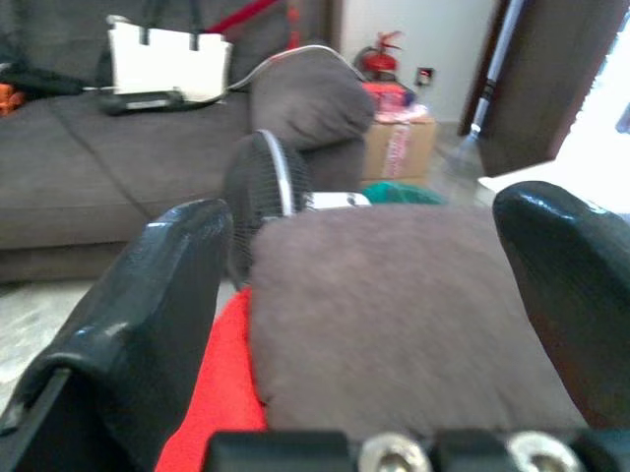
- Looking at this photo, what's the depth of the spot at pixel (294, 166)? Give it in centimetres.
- 66.9 cm
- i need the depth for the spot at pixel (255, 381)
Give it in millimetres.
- 424 mm
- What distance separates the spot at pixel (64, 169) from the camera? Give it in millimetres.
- 885 mm
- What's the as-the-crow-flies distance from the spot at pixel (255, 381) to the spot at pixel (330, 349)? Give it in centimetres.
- 9.4 cm
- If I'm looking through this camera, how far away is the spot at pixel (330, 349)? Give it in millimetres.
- 393 mm
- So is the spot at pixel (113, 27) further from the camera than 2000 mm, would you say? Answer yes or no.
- no
